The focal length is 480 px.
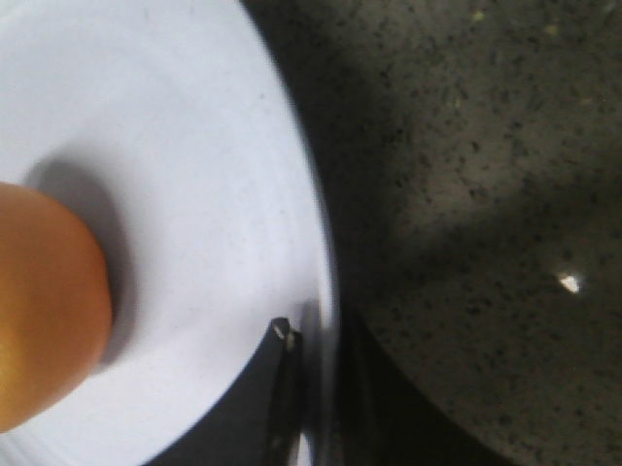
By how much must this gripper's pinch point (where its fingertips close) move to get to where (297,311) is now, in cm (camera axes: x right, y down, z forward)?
(-0.6, -0.8, 1.3)

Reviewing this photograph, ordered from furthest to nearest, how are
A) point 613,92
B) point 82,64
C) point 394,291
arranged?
point 82,64 > point 394,291 > point 613,92

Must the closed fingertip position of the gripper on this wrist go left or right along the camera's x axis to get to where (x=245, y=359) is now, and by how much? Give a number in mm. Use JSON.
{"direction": "left", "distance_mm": 21}

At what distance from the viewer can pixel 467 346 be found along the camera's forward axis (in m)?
0.123

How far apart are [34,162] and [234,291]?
0.093 metres

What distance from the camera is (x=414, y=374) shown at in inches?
5.08

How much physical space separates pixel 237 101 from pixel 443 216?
0.065 meters

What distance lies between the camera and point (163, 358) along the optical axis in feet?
0.504

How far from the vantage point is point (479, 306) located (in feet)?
0.398

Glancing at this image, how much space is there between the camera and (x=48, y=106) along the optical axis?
0.546ft

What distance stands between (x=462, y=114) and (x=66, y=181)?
0.428 ft

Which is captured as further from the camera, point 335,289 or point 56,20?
point 56,20

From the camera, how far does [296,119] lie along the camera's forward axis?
0.140 m

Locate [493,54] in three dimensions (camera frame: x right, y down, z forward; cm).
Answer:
(4.5, -4.1, 11.8)

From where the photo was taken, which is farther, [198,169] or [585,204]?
[198,169]

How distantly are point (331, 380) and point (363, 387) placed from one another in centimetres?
2.7

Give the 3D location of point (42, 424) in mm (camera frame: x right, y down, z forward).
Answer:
(-100, 77, 182)

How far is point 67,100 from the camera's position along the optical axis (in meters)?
0.162

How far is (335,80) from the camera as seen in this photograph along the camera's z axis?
0.136 m

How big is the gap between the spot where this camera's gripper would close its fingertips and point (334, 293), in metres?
0.024

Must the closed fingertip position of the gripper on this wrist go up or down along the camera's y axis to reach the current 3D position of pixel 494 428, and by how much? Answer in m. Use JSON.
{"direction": "down", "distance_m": 0.020}

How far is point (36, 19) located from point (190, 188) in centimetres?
8.4

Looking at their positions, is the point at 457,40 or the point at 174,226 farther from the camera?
the point at 174,226

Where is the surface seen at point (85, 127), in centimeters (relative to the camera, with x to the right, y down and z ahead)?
(-7.4, -3.1, 16.0)

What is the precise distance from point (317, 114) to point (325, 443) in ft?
0.283

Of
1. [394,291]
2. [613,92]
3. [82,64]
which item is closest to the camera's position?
[613,92]

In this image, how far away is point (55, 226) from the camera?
5.78 inches
